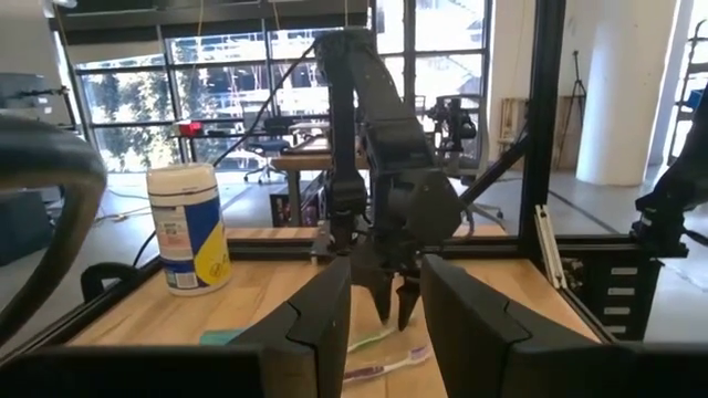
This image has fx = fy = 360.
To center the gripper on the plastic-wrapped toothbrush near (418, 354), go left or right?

Right.

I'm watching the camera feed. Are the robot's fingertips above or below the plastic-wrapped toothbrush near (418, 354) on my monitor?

Above.

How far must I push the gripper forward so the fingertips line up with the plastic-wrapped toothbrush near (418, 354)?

25.8 cm.

